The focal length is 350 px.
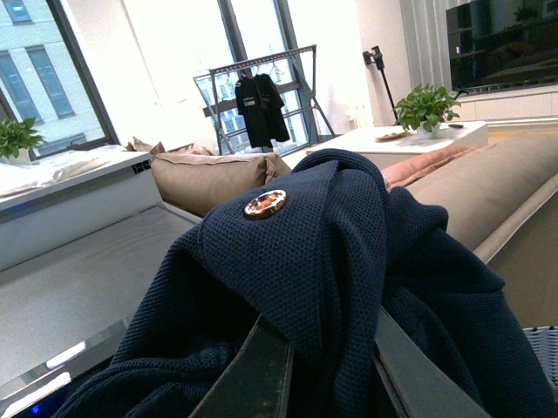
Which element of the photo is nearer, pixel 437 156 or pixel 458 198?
pixel 458 198

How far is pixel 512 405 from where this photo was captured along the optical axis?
101 millimetres

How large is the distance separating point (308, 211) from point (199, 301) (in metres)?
0.041

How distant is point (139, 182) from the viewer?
74.9 centimetres

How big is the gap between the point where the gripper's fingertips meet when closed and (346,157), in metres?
0.037

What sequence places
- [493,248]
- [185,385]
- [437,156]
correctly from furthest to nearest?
[437,156] > [493,248] > [185,385]

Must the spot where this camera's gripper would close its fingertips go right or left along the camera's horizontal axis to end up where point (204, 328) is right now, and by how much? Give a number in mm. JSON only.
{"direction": "left", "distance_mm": 31}

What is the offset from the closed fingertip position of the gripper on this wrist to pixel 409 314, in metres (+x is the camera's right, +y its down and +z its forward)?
(0.029, 0.012, 0.003)

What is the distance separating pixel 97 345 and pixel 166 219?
0.359 meters

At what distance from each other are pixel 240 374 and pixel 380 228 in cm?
4.6

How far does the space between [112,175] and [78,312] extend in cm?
39.2

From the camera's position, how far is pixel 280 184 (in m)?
0.095

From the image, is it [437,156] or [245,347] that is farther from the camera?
[437,156]

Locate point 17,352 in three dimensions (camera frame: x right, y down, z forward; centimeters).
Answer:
(-25.9, 13.7, 34.1)

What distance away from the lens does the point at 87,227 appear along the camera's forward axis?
687 millimetres

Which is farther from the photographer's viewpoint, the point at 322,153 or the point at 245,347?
the point at 322,153

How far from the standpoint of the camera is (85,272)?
50.3 centimetres

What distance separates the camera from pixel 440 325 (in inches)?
4.08

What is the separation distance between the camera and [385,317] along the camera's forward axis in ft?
0.234

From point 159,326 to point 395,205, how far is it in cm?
7.7

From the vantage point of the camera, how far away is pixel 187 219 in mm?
613

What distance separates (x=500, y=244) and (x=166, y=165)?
884mm

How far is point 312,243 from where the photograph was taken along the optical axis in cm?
7.0

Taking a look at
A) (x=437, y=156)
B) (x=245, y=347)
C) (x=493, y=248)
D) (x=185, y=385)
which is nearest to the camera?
(x=245, y=347)

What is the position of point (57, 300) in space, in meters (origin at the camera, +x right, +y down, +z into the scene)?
(-0.279, 0.109, 0.436)

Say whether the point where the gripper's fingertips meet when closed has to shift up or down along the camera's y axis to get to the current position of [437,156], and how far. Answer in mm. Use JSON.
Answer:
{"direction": "up", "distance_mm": 187}

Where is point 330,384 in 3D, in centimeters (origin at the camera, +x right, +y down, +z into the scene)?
(1.0, 3.2, 6.5)
